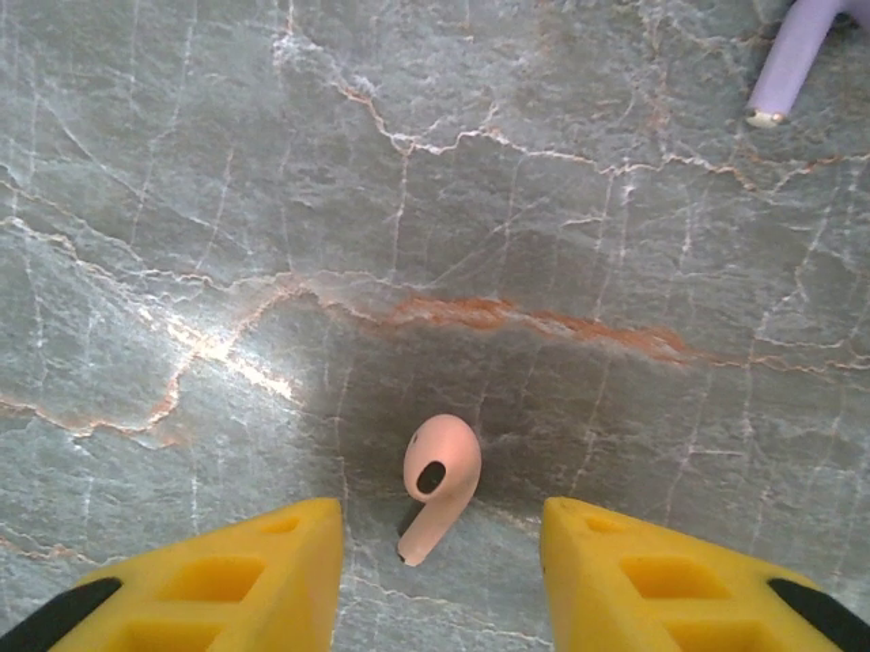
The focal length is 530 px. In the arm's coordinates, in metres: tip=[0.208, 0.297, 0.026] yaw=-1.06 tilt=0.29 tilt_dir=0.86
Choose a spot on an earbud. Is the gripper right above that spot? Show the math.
Earbud: at (442, 455)
Spot straight below the gripper: (445, 504)
Offset right in the picture: about -0.001 m
Offset up in the picture: about 0.011 m
Picture right, in the arm's axes = (cos(yaw), sin(yaw)) = (cos(-1.06), sin(-1.06)) = (0.489, -0.872)
Picture up, in the arm's axes = (-sin(yaw), cos(yaw)) = (0.872, 0.489)
Move = offset right * picture right + offset up * picture up = -0.001 * (0.489, -0.872) + 0.011 * (0.872, 0.489) = (0.009, 0.006) m
New position = tip + move = (0.208, 0.297) + (0.009, 0.006) = (0.217, 0.303) m
Distance to move = sqrt(0.009^2 + 0.006^2) = 0.011 m
Lined up (within 0.02 m)? 0.011 < 0.02, so yes
